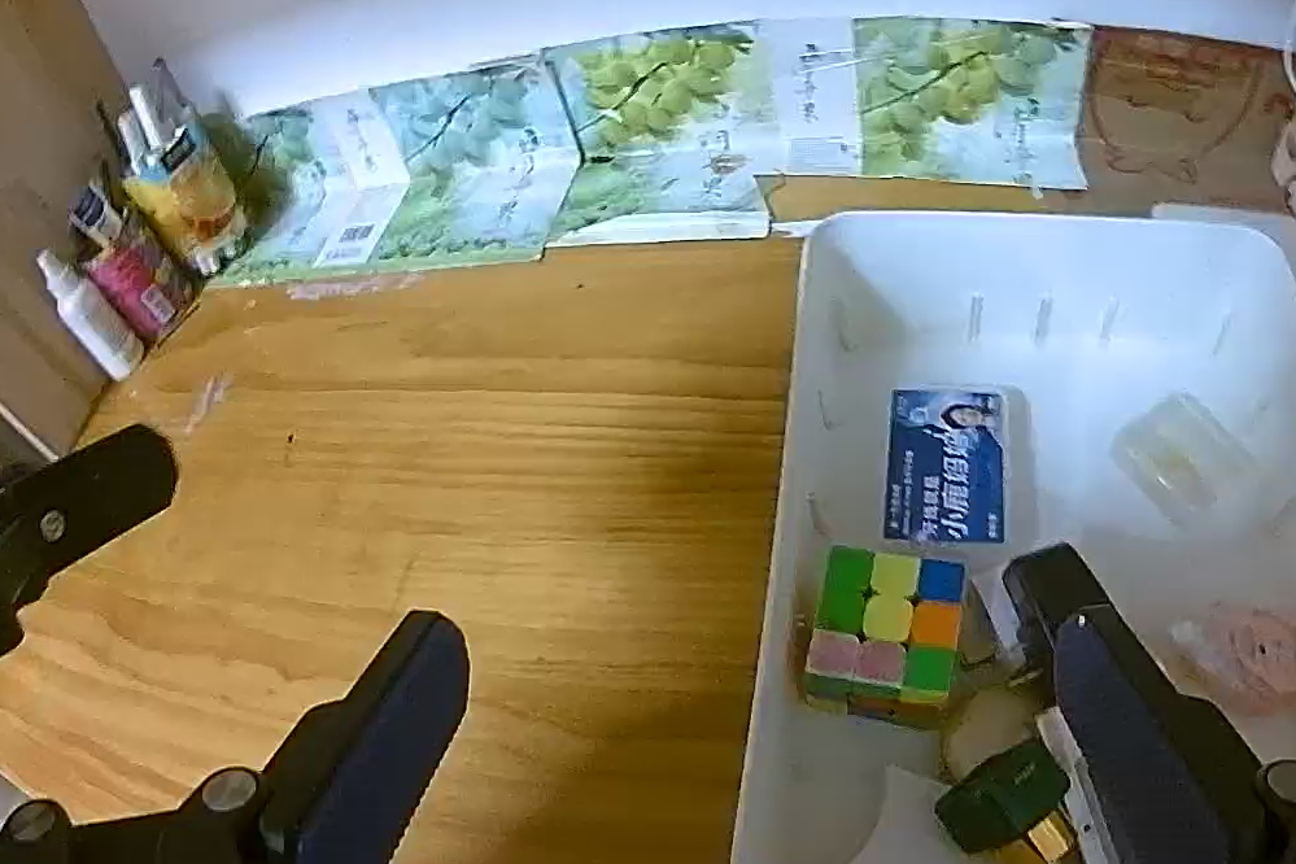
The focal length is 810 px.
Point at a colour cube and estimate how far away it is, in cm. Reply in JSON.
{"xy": [882, 627], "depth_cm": 28.9}
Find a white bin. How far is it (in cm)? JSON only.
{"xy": [1051, 257], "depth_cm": 37.9}
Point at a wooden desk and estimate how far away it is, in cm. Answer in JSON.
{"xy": [520, 465], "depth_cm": 42.2}
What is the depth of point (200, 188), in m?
0.526
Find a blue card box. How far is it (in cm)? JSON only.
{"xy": [952, 461], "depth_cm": 35.1}
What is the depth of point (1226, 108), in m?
0.480
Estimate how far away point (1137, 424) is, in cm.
38.4
